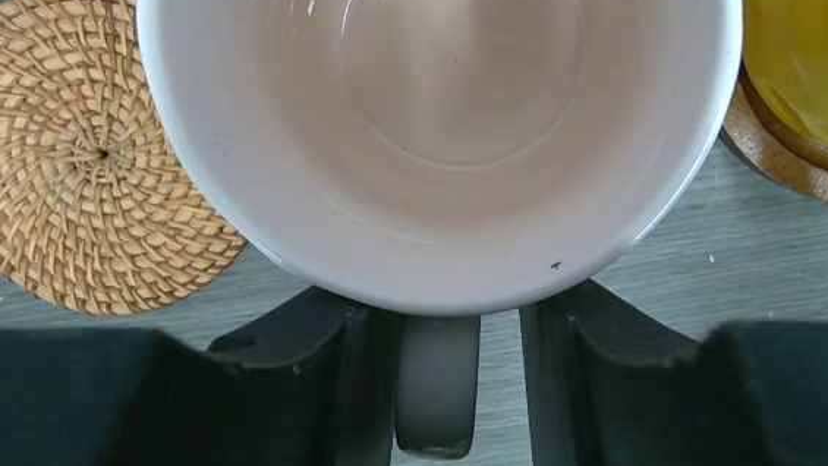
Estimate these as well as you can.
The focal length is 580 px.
To reach the woven round coaster near 109,233 from the image centre, should the gripper move towards or away from the image's right edge?
Away from
If the wooden coaster near 793,160 were knocked straight sideways toward the farther of the photo's left and right edges, which edge would it head for, right or left?
Left
